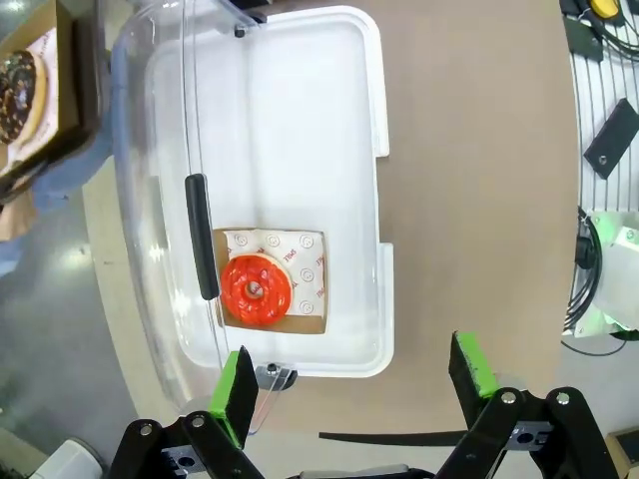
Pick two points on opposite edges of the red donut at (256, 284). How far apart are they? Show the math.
Real span: about 9.2 cm
Opposite edges: (256, 253), (256, 325)
Apparent span = 325 - 253 = 72 px
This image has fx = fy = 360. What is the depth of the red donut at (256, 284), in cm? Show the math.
Distance = focal length * real span / apparent span = 360 * 9.2 / 72 = 46.0 cm
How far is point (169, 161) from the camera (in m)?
0.441
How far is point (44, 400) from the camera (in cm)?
202.4
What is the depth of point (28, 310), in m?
1.809
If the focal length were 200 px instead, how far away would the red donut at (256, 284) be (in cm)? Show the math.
Distance = focal length * real span / apparent span = 200 * 9.2 / 72 = 25.6 cm
